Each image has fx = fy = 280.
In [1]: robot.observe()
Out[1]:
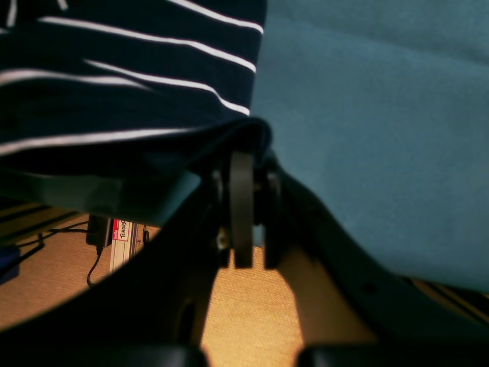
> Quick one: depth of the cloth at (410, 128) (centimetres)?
approx. 20.3 cm
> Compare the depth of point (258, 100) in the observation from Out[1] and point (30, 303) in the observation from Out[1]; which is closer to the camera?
point (258, 100) in the observation from Out[1]
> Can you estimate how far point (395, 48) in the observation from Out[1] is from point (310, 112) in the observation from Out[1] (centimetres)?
approx. 7.7 cm
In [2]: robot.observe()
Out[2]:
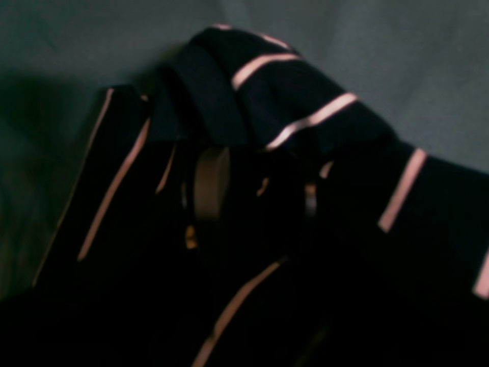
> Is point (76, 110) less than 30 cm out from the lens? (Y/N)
Y
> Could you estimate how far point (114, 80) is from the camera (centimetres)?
approx. 15.1 cm
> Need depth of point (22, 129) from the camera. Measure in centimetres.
approx. 17.1 cm
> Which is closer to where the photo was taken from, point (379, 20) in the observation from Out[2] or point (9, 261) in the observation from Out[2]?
point (379, 20) in the observation from Out[2]
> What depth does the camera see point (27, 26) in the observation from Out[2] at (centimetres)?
approx. 17.0 cm
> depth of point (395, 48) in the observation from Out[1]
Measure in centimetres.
approx. 19.6 cm
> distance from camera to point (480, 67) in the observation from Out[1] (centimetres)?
approx. 20.0 cm
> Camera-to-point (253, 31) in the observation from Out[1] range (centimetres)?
approx. 18.2 cm
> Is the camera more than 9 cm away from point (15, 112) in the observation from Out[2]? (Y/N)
Y
